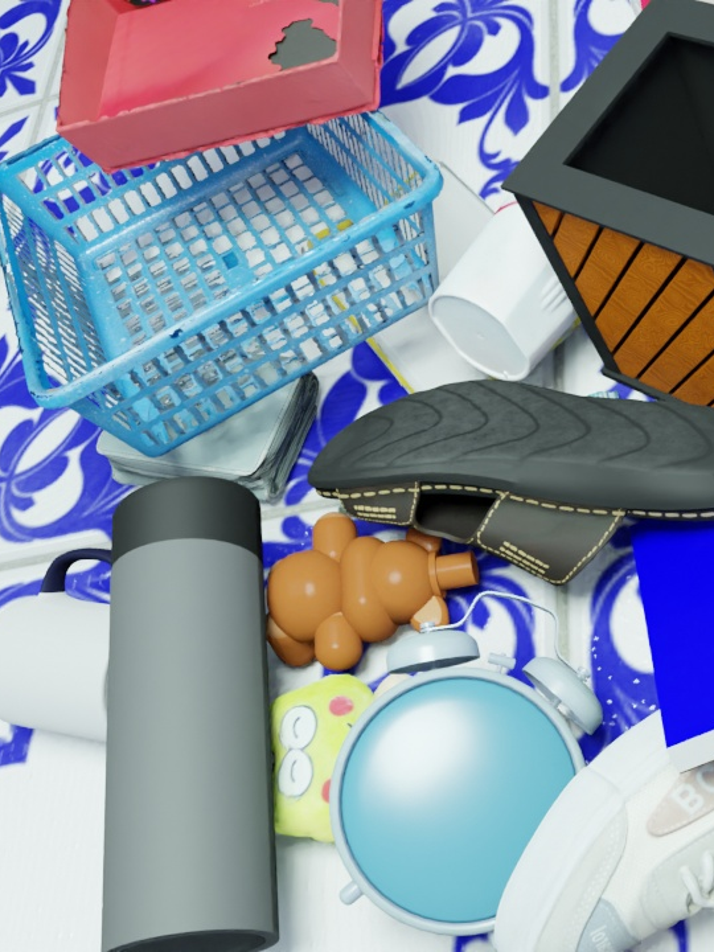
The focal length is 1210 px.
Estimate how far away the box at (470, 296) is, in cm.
81.2
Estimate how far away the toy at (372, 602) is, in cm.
69.8
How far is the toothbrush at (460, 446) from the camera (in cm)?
73.9
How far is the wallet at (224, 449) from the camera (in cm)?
80.4
